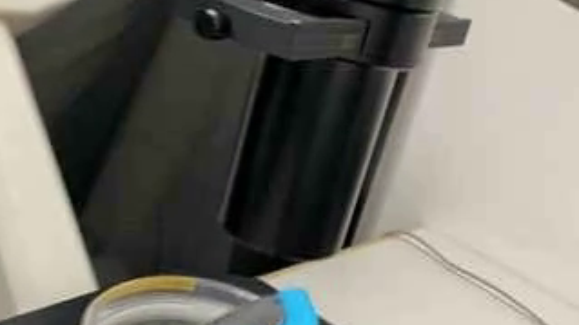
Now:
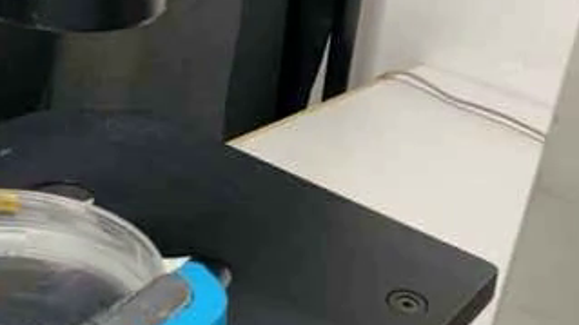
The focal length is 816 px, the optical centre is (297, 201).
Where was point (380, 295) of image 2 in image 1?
out of view
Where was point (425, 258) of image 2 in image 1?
out of view
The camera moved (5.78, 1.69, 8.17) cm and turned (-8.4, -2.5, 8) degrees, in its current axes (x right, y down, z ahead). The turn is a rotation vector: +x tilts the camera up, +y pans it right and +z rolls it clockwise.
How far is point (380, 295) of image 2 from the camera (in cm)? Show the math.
Same point in image 1: out of view, so can't triangulate
Depth ≈ 23.4 cm
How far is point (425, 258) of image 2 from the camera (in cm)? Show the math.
Same point in image 1: out of view, so can't triangulate
Depth ≈ 24.9 cm
